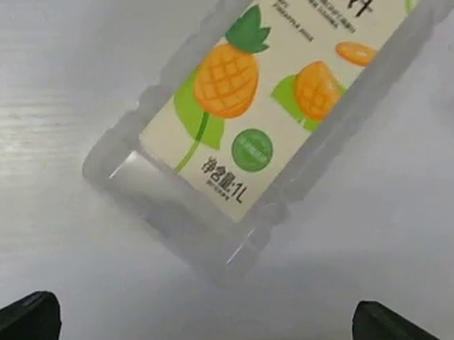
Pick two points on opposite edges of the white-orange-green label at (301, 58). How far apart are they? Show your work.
True size ≈ 5.1 cm
Edge pixels: (245, 11), (343, 94)
Apparent size = sqrt((343 - 245)^2 + (94 - 11)^2) = 128 px
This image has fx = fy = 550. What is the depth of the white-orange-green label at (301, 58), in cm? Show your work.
Depth = focal length * true size / apparent size = 550 * 5.1 / 128 = 21.9 cm
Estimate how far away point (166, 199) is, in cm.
28.9
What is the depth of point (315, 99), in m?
0.22
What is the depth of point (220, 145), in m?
0.21
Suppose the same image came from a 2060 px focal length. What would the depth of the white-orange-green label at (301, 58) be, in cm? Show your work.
Depth = focal length * true size / apparent size = 2060 * 5.1 / 128 = 82.1 cm
